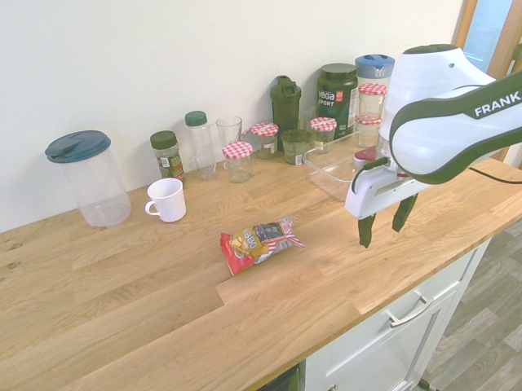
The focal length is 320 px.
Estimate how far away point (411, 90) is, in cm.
43.1
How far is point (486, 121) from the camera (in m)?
0.304
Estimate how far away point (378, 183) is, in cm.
50.0
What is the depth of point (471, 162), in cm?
33.1
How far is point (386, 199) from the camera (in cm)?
53.5
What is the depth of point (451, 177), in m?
0.356
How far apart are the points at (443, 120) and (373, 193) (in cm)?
19.8
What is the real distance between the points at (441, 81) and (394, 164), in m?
0.131
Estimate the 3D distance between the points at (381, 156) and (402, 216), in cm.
17.3
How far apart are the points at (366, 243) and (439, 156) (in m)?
0.291
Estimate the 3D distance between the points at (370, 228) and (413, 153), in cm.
23.9
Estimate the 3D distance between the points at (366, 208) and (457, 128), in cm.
21.9
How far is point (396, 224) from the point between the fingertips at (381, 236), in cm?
4.2
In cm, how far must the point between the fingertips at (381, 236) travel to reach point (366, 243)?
5.1
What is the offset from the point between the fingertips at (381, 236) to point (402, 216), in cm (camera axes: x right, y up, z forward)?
3.7, 4.1, -1.2
